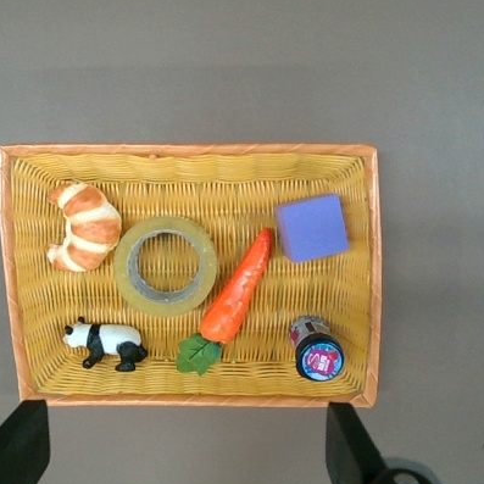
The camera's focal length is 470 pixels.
- True or false: the basket @ <226, 188> is not smaller than the tape in real life?
- true
- In a smallest-to-largest lineup, would putting the basket @ <226, 188> after the tape be a mistake?
- no
- Would you need to subtract from the croissant's x-coordinate to reach the centre's x?
- no
- If the photo were flipped vertically, which side would the tape be on, right or left?
- left
- Does the left half of the photo contain more or less of the croissant than the right half?
- more
- Right or left: which direction should I push the tape to close its gap with the photo's centre line?
- right
